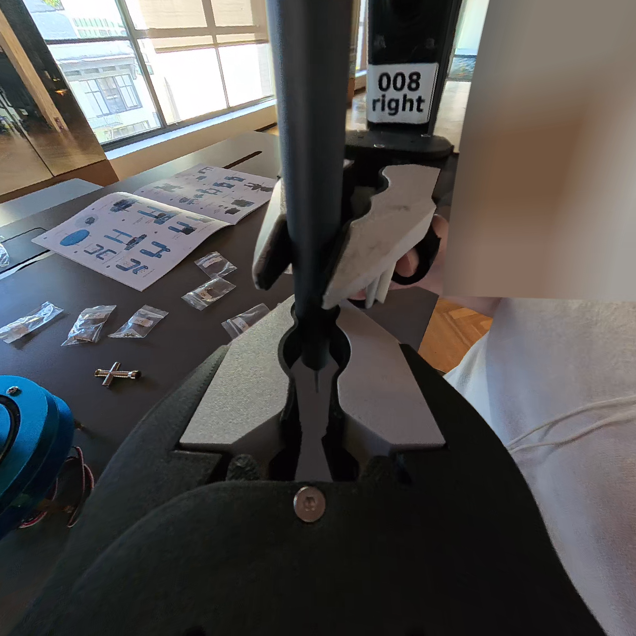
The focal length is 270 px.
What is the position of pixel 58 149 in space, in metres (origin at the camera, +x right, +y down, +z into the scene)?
(-2.130, -1.379, 2.189)

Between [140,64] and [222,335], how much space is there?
4356 mm

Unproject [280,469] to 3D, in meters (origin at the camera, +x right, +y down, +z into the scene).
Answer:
(-0.032, 0.129, 0.228)

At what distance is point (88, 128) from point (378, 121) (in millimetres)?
3294

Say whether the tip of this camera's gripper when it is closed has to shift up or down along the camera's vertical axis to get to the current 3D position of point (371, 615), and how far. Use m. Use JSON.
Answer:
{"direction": "down", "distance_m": 0.057}

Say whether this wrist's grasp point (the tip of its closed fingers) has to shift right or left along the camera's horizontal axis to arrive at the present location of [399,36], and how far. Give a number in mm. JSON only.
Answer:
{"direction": "right", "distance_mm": 43}

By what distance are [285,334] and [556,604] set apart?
86 mm

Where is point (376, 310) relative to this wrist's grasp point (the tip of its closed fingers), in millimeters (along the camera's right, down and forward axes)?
(78, 5, 199)

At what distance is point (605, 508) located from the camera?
4.71 inches

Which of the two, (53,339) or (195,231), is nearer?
(53,339)

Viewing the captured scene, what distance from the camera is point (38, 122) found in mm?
2047

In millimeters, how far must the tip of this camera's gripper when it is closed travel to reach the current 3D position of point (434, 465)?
108

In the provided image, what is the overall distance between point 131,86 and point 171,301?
13.637 feet

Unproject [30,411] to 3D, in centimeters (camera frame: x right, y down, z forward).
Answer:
(-20.2, 6.6, 18.7)

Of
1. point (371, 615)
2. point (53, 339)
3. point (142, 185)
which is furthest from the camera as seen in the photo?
point (142, 185)

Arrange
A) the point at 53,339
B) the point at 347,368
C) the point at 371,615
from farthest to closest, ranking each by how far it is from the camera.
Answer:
the point at 53,339 > the point at 347,368 > the point at 371,615

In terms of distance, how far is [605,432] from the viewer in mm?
128

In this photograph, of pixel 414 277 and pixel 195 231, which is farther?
pixel 195 231

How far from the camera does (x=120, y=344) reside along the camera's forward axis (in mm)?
317

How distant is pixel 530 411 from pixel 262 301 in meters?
0.298

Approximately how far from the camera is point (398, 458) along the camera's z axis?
62mm

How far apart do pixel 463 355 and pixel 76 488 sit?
1705 mm

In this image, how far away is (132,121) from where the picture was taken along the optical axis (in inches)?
123.71

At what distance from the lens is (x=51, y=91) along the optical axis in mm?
2041

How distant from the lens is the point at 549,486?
0.145m

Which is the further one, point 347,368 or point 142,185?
point 142,185

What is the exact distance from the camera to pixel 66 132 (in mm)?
2193
